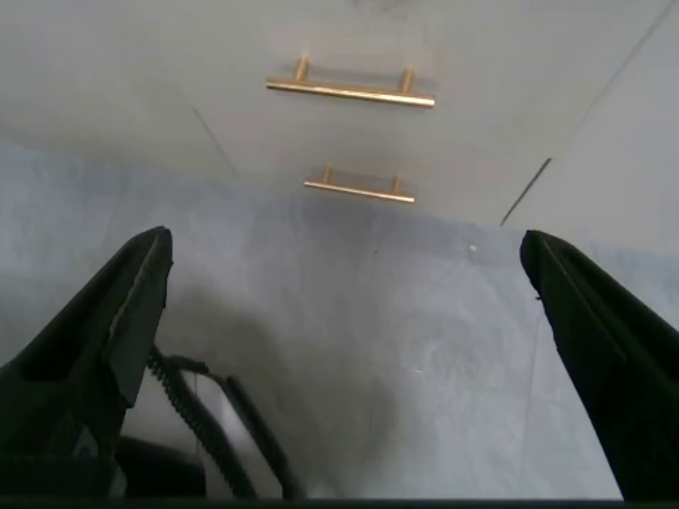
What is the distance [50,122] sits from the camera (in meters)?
0.68

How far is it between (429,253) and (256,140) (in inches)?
14.17

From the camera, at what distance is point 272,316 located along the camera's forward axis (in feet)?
2.59

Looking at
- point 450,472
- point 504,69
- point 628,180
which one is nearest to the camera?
point 504,69

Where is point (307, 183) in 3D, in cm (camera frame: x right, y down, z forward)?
(-4.5, -9.8, 63.6)

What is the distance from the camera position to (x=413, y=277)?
790 millimetres

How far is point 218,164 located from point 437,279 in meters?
0.40

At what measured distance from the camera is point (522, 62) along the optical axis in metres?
0.38

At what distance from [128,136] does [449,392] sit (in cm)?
62.8

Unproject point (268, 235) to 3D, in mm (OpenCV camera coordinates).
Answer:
(-130, -35, 832)

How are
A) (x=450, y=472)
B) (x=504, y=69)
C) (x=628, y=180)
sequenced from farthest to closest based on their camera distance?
(x=450, y=472) > (x=628, y=180) > (x=504, y=69)

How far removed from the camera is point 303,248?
82.0 centimetres

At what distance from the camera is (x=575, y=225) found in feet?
2.16

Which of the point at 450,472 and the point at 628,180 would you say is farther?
the point at 450,472

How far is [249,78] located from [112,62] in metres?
0.16

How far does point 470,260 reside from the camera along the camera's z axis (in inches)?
31.17

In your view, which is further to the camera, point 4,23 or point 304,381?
point 304,381

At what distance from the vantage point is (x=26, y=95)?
607 millimetres

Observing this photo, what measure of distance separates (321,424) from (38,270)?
1.984 feet

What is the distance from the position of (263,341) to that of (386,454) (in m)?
0.27

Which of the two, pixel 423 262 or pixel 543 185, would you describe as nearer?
pixel 543 185

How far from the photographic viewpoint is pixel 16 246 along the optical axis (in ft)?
2.84

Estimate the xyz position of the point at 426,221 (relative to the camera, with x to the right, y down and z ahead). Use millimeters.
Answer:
(151, -58, 818)
